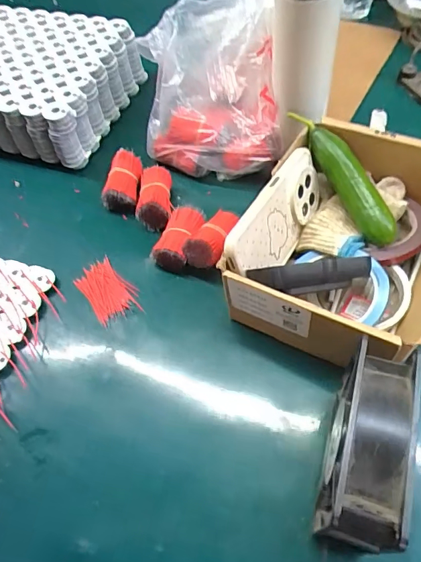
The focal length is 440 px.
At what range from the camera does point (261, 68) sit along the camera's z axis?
0.472 m

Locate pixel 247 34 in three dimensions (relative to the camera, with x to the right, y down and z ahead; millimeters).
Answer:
(41, -278, 492)

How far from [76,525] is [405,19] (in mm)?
732

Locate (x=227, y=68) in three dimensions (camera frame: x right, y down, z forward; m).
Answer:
(0.020, -0.247, 0.508)

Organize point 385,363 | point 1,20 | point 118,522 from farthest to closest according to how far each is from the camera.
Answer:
point 1,20, point 118,522, point 385,363

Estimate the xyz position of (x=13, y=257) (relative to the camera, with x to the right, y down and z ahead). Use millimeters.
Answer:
(-219, -26, 484)

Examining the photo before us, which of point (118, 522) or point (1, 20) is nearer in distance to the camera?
point (118, 522)

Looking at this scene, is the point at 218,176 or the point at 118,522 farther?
the point at 218,176

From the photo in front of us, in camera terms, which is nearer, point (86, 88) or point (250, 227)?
point (250, 227)

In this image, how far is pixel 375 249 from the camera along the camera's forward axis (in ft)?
1.408

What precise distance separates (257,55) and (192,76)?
0.254 feet

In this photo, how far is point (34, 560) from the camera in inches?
13.09

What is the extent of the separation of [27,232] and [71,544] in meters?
0.329

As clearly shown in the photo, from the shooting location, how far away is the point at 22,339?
0.428 m

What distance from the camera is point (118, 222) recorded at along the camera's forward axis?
20.26 inches

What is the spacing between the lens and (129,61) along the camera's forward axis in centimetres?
59.8

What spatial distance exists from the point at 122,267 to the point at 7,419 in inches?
7.27

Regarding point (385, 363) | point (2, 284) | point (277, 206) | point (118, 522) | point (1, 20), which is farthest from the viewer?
point (1, 20)

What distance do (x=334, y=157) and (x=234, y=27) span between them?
210 millimetres

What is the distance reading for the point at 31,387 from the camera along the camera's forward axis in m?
0.409

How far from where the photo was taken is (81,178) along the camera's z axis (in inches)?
21.82

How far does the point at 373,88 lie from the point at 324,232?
11.99 inches

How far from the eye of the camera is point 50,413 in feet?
1.306
